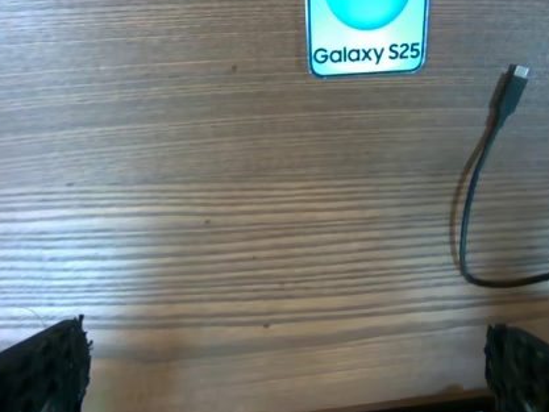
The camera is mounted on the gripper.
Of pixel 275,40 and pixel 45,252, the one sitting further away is pixel 45,252.
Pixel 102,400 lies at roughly 34.9 cm from the camera.
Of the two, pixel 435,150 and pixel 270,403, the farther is pixel 270,403.
